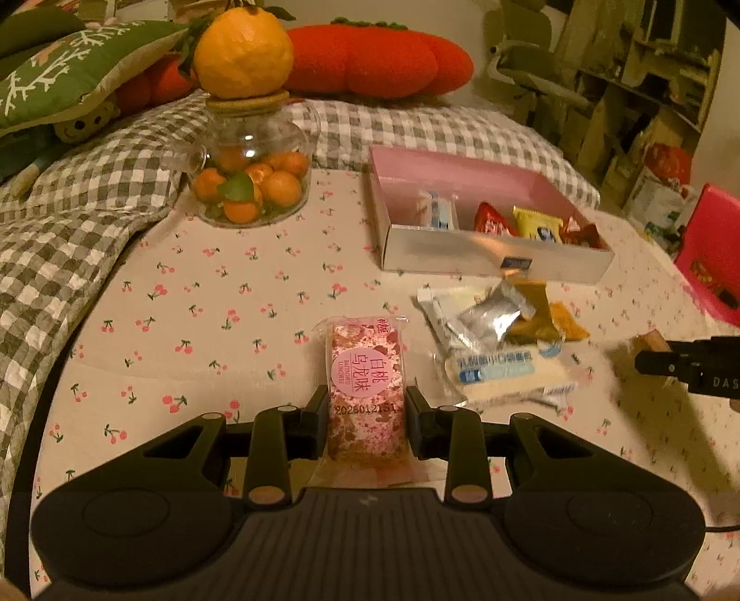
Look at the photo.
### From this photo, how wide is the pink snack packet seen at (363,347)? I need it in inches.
1.2 in.

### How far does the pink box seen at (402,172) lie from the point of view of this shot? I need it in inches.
16.7 in.

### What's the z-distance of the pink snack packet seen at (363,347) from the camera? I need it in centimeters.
15.7 cm.

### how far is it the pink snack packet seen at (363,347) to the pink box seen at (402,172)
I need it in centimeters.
33.8 cm.

